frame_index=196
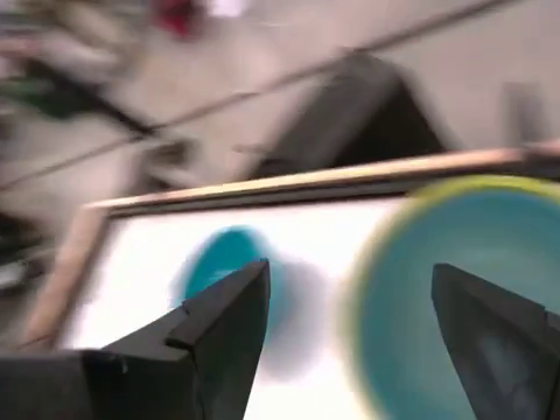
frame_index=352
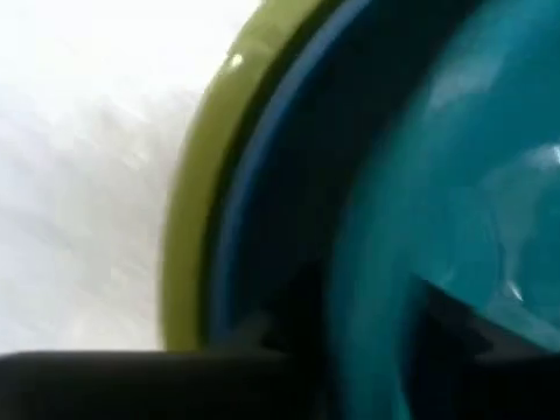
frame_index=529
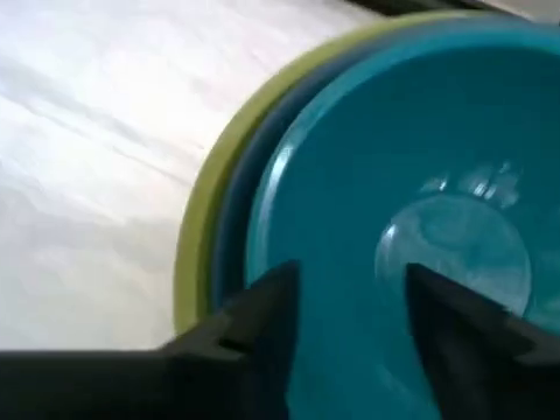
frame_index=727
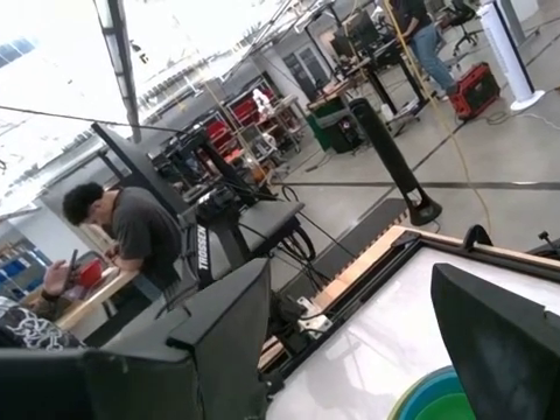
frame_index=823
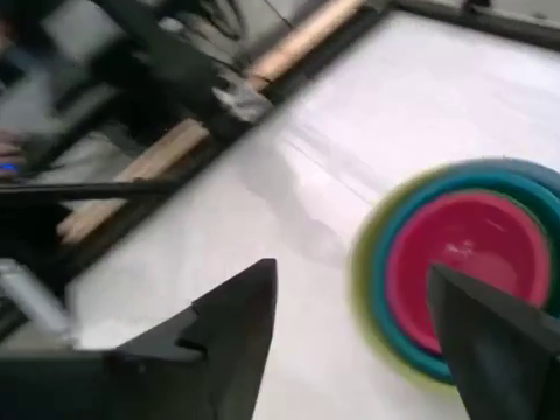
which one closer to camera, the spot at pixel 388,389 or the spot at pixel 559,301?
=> spot at pixel 559,301
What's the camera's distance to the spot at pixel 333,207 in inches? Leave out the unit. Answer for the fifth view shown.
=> 19.3
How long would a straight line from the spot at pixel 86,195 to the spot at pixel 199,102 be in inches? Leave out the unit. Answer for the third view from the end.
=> 3.4
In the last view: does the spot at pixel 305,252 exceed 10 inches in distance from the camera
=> yes
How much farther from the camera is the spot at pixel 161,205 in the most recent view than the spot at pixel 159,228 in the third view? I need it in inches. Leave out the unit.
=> 18.1
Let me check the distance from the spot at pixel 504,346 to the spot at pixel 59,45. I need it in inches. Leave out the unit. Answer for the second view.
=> 6.4
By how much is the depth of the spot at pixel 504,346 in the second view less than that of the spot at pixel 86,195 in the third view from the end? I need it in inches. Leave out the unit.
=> 6.8
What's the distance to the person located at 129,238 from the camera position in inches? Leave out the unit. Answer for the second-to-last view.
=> 75.2
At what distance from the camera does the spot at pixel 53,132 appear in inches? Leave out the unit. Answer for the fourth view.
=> 160.9
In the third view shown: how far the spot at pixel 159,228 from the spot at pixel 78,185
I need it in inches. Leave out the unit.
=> 2.2
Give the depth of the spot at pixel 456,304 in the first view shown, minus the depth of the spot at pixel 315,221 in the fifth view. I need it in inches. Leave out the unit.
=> -16.0
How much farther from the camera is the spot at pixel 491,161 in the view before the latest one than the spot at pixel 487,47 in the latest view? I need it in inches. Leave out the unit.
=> 80.7
